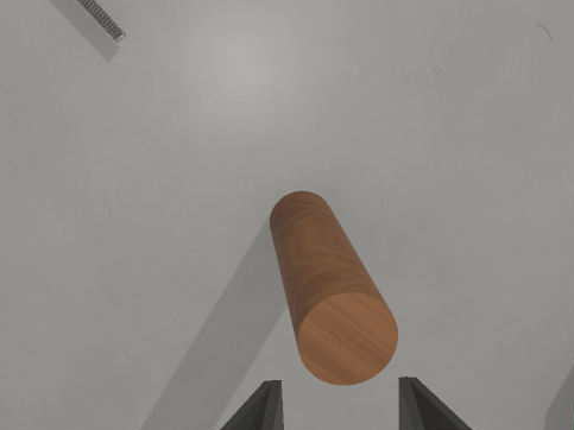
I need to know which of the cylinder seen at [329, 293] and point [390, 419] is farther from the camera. point [390, 419]
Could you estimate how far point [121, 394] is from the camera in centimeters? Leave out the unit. 22.6
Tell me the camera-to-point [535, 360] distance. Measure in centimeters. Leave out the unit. 23.7
